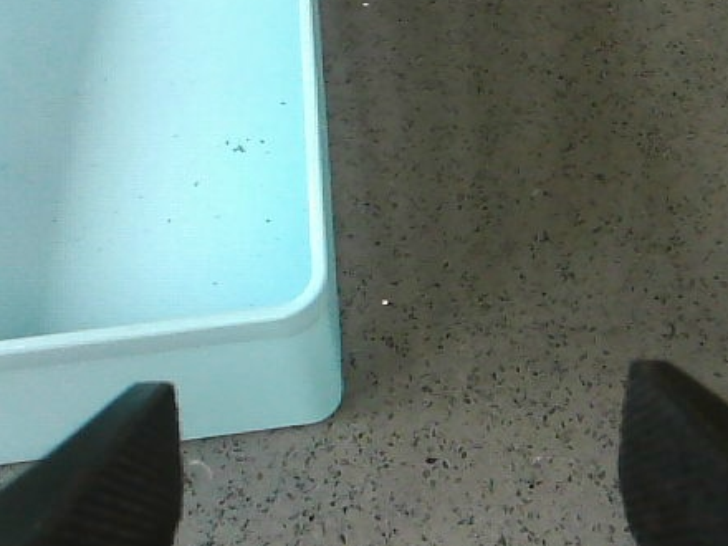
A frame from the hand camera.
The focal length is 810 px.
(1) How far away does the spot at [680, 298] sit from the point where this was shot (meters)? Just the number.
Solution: 0.328
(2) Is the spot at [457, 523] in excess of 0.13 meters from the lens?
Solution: Yes.
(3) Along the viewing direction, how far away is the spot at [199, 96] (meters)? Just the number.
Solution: 0.418
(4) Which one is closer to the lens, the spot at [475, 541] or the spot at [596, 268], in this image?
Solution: spot at [475, 541]
